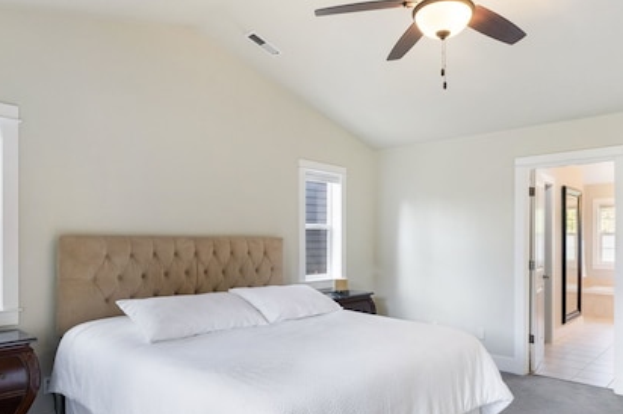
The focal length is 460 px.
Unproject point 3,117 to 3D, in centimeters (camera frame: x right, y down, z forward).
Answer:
(-199, -57, 310)

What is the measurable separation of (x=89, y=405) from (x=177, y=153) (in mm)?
2126

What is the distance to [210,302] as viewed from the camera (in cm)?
324

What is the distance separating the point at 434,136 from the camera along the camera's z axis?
5.18m

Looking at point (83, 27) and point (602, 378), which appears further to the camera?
point (602, 378)

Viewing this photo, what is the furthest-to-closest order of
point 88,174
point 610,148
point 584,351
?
point 584,351
point 610,148
point 88,174

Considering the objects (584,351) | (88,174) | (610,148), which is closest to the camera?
(88,174)

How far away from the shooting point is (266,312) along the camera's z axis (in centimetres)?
343

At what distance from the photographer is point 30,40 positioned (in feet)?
10.7

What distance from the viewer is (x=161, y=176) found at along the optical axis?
151 inches

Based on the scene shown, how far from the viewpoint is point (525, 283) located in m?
4.48

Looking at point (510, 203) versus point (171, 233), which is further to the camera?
point (510, 203)

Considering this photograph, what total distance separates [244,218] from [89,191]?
1.41 m

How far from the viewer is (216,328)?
3.02 metres

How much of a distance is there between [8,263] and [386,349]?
2497mm

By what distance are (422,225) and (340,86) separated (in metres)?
1.89

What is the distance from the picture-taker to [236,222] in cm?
436

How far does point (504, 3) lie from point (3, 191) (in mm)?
3492

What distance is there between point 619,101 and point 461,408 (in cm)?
304

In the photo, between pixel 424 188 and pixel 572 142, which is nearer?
pixel 572 142

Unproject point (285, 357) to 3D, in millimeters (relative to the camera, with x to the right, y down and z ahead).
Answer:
(-136, 786, 2312)

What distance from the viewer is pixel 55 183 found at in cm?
328

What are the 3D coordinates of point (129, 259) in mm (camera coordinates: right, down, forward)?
(-1372, 406, 3478)
